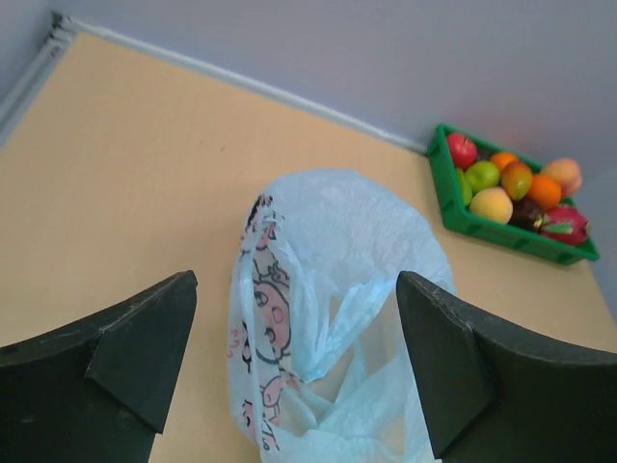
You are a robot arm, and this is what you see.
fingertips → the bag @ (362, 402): 32.4 cm
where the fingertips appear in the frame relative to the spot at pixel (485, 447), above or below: above
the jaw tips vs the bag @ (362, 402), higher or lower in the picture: higher
